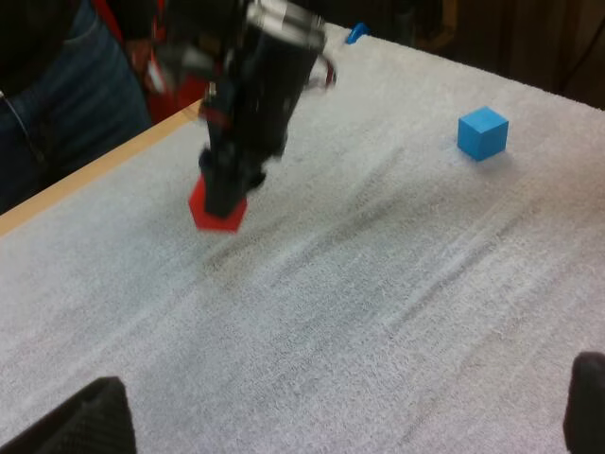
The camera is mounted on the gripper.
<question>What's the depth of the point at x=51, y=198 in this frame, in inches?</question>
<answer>28.5 inches or so.</answer>
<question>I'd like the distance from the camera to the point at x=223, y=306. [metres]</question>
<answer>0.561 metres or so.</answer>
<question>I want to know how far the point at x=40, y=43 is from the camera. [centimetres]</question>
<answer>I'd say 69.5 centimetres.</answer>
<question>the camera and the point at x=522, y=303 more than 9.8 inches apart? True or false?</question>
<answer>True.</answer>
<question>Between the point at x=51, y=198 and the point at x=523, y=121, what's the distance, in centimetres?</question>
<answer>Roughly 58.9 centimetres in a straight line.</answer>
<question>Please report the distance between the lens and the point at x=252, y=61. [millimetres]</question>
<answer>Looks like 404 millimetres.</answer>
